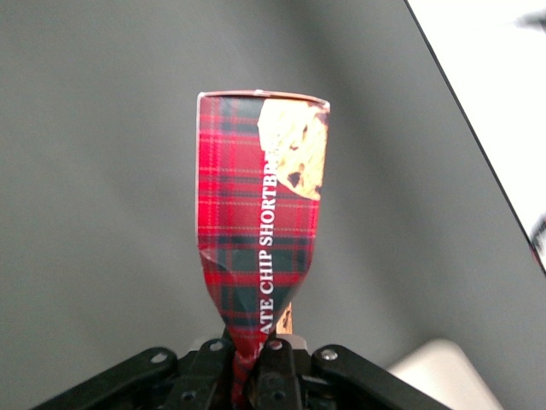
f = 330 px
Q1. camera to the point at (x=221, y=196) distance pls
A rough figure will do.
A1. about 11 centimetres

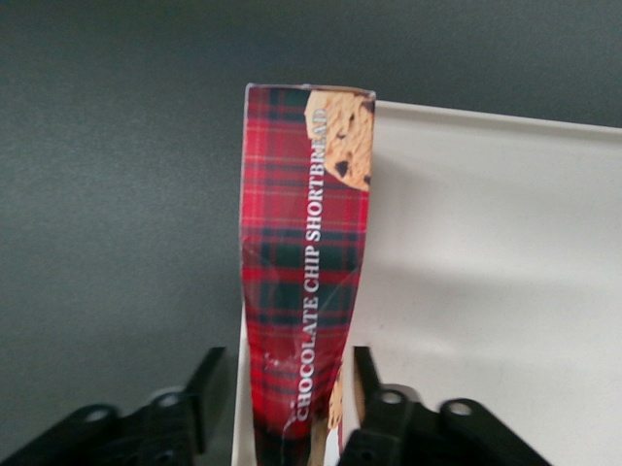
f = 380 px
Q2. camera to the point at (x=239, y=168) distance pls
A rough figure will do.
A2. about 20 centimetres

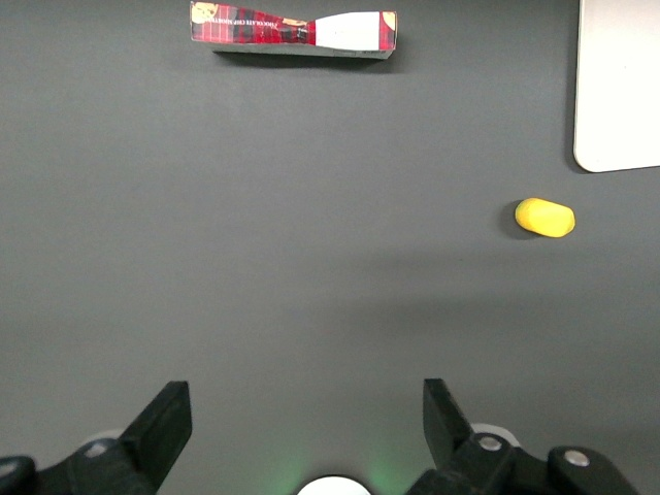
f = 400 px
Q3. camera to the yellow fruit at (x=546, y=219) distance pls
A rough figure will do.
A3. about 53 centimetres

